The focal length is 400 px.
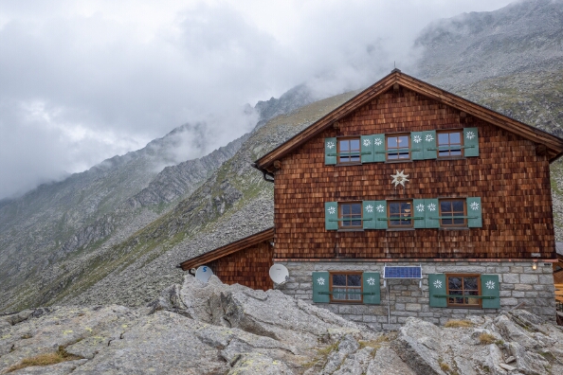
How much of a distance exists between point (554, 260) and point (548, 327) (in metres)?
4.25

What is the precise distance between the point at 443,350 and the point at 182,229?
71.0 meters

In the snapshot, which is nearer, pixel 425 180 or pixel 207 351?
pixel 207 351

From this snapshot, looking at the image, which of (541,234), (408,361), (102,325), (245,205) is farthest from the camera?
(245,205)

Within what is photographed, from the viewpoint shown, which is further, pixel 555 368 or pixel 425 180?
pixel 425 180

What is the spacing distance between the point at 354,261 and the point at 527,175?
7.93 metres

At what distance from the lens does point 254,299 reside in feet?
40.3

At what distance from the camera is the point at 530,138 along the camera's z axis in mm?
16425

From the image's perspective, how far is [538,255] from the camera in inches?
629

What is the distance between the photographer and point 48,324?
9475 mm

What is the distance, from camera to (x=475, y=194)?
16875 mm

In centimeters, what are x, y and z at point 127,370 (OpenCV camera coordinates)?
(-264, 315, 681)

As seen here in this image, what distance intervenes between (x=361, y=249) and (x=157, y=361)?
1197 cm

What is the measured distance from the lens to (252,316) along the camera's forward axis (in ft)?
35.0

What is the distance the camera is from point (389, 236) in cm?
1754

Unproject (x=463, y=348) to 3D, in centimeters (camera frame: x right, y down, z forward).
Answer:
(413, 366, 908)

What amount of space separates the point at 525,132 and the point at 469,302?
7.37 metres

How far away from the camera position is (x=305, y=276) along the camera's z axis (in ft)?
59.8

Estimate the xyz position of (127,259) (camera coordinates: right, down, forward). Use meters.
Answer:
(-28.37, 13.37, 73.33)

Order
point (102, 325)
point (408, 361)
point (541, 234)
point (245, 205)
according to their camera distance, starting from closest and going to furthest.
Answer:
1. point (408, 361)
2. point (102, 325)
3. point (541, 234)
4. point (245, 205)

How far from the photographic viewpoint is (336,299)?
17.9 m

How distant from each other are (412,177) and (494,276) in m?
5.18

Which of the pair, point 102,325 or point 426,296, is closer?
point 102,325
